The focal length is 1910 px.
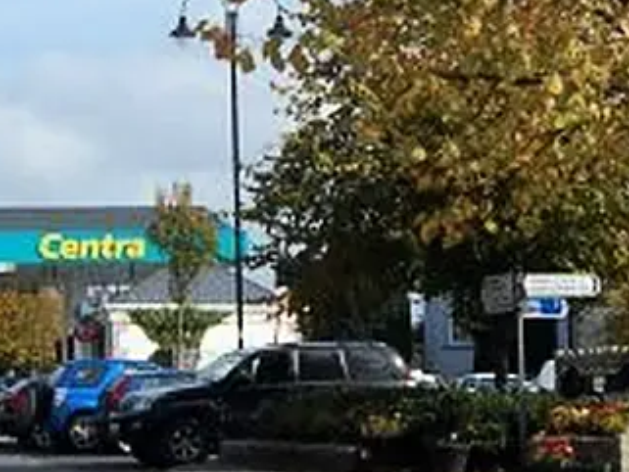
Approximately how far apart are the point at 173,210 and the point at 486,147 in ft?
175

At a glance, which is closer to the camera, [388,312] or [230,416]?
[230,416]

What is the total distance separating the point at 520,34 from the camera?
759 centimetres

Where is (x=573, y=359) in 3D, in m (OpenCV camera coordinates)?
(3.63, 1.73, 26.71)

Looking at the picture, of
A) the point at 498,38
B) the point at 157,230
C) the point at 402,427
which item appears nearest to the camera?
the point at 498,38

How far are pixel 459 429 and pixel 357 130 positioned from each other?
15831 mm

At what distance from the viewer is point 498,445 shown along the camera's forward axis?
25131 mm

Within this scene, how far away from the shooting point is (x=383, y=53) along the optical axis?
8.07 metres

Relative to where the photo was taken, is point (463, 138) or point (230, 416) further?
point (230, 416)

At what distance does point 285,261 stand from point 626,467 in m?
13.0

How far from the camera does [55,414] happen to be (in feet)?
116

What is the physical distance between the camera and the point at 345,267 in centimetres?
3125

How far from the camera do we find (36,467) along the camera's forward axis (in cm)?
3090

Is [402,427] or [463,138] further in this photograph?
[402,427]

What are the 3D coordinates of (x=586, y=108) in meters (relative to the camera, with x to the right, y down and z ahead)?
(1.07, -0.50, 7.49)

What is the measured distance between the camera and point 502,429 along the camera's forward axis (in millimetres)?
25216

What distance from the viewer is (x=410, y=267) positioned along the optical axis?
30.8 metres

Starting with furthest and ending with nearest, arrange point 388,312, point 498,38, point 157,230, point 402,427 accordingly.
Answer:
point 157,230 > point 388,312 > point 402,427 > point 498,38

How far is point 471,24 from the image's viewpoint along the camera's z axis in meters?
7.50

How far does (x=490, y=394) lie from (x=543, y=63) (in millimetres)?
18750

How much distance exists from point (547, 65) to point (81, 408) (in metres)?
28.1

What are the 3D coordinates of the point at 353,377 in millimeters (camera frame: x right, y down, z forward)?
(606, 2193, 29738)

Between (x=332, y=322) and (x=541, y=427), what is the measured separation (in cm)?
1218
